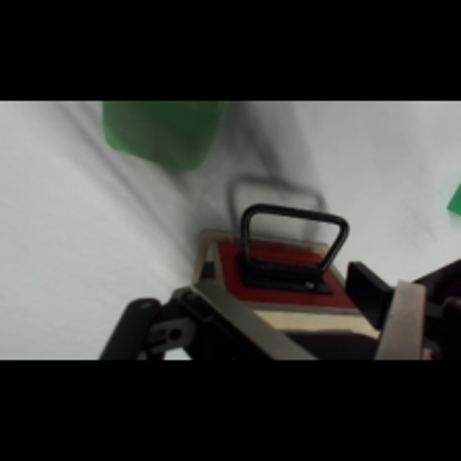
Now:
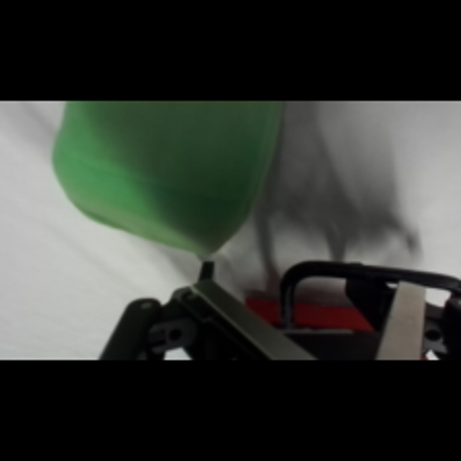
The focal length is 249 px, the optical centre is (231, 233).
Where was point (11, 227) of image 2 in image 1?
[44, 158]
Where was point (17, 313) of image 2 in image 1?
[37, 241]
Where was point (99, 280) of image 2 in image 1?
[108, 206]
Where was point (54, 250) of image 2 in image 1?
[75, 178]
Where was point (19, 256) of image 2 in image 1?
[47, 184]
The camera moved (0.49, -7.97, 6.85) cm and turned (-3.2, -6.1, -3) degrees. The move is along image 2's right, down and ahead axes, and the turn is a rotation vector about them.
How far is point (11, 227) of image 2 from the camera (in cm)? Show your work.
Match in image 1: (44, 158)
Lens distortion: small
Corrected for the turn = (44, 158) rotated by (3.2, 6.1, 3) degrees = (84, 140)
Shift in y = 140 - 227 = -87 px
Pixels from centre = 140 - 233 = -93 px
Depth = (focal length × move down - pixels from centre × move ahead) / shift = (249 × (-7.97) - (-93) × 6.85) / (-87) = (-1984.53 - (-637.05)) / (-87) = -1347.48 / (-87) = 15.5 cm
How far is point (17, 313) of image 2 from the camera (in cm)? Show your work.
Match in image 1: (37, 241)
Lens distortion: small
Corrected for the turn = (37, 241) rotated by (3.2, 6.1, 3) degrees = (77, 218)
Shift in y = 218 - 313 = -95 px
Pixels from centre = 218 - 233 = -15 px
Depth = (focal length × move down - pixels from centre × move ahead) / shift = (249 × (-7.97) - (-15) × 6.85) / (-95) = (-1984.53 - (-102.75)) / (-95) = -1881.78 / (-95) = 19.8 cm
